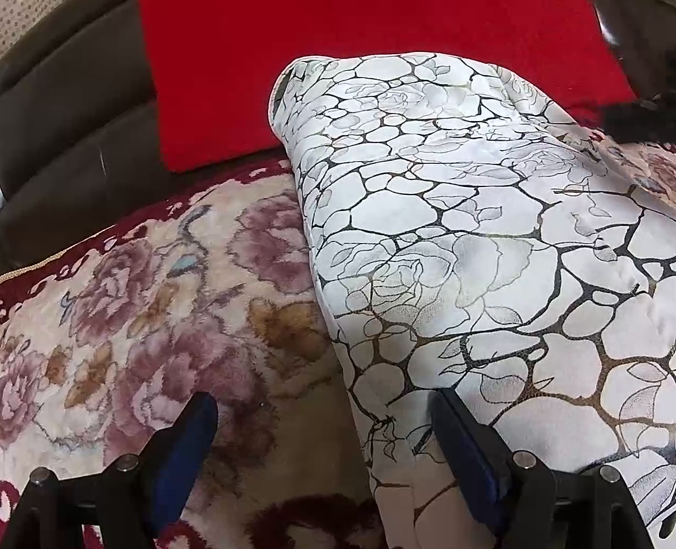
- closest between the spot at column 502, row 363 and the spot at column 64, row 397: spot at column 502, row 363
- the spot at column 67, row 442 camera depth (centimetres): 16
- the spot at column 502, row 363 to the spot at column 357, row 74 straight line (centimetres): 22
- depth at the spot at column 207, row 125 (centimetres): 38
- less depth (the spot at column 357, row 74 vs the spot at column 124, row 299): spot at column 357, row 74
